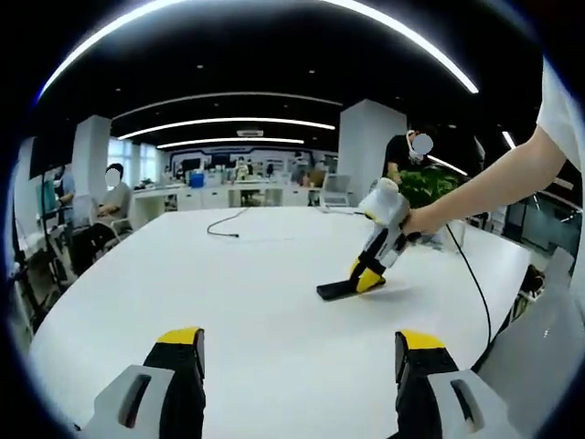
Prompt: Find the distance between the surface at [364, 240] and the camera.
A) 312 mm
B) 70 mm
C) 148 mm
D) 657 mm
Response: D)

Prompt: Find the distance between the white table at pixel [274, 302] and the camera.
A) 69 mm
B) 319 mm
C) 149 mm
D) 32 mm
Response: B)

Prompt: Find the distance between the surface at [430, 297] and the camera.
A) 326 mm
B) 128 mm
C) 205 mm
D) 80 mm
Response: A)

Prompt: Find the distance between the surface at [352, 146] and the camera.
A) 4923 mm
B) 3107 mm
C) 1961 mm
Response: B)

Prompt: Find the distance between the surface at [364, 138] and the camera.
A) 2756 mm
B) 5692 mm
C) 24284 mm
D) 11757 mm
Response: A)

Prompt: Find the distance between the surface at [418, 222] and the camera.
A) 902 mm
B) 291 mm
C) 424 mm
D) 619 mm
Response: B)

